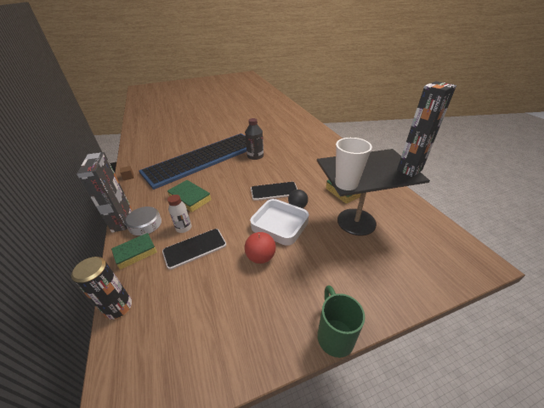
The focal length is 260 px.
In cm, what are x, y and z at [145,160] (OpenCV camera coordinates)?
(-47.6, -16.5, 99.3)

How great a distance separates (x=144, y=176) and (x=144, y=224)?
0.908 feet

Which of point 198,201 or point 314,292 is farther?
point 198,201

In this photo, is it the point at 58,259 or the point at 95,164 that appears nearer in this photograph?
the point at 95,164

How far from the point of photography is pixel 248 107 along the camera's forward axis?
1.390 m

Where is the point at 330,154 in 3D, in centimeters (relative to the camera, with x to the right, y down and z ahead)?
(21.9, -18.7, 99.1)

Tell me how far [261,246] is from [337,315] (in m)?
0.203

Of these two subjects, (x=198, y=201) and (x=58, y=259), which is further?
(x=58, y=259)

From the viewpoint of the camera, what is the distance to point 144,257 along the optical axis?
24.82 inches

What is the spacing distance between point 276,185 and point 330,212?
7.56 inches

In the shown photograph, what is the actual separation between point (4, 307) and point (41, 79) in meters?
1.138

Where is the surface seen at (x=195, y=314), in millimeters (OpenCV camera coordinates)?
(-150, 219, 520)

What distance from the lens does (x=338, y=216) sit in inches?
28.21

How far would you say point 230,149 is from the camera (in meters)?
1.007

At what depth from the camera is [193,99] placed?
1.518 m

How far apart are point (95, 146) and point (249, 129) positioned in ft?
4.876

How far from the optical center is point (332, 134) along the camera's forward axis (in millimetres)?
1117

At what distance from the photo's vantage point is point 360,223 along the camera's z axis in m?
0.694

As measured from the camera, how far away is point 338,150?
1.618 feet

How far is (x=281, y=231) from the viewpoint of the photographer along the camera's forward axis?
26.96 inches

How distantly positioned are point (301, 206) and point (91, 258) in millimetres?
485

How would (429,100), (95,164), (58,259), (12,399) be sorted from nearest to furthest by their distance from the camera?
(429,100) < (95,164) < (12,399) < (58,259)

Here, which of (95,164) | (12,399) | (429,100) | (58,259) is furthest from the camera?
(58,259)
